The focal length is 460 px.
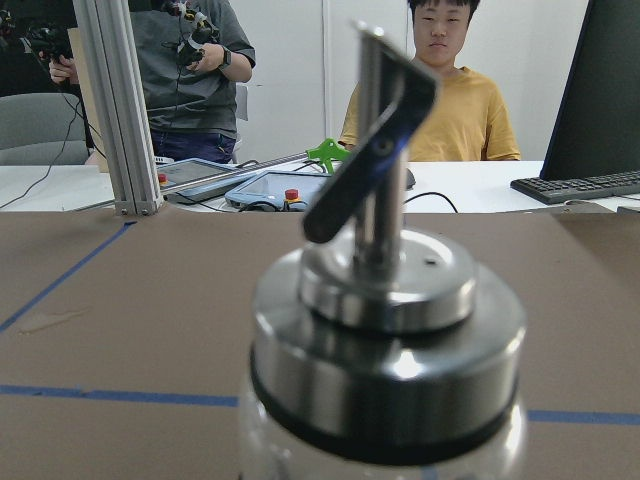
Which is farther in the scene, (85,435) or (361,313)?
(85,435)

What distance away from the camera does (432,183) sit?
3.801 ft

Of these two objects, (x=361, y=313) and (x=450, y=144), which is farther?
(x=450, y=144)

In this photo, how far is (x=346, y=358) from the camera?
0.144 metres

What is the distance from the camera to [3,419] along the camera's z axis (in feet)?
1.103

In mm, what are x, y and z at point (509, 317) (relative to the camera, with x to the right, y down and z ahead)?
(68, 29, 168)

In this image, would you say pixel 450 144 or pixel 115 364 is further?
pixel 450 144

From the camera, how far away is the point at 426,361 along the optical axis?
14.4 cm

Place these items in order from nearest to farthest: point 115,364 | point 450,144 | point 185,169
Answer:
point 115,364
point 185,169
point 450,144

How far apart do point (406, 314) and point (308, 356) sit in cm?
3.4

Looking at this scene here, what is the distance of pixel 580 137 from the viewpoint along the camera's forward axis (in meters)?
0.677

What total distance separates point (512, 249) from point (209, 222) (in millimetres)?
418

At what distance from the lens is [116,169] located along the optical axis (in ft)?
2.223

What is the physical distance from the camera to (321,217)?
0.149 m

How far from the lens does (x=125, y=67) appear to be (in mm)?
622

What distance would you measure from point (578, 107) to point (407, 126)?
632mm

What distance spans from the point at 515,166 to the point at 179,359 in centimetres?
114.2

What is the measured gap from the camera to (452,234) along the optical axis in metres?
0.620

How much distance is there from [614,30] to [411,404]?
677mm

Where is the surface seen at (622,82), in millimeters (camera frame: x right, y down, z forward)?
(427, -221, 653)

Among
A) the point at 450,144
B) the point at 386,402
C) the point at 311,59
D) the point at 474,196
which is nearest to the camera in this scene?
the point at 386,402

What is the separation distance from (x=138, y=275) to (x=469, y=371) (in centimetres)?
47.0

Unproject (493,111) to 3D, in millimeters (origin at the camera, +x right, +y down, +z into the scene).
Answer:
(569, -420, 1528)
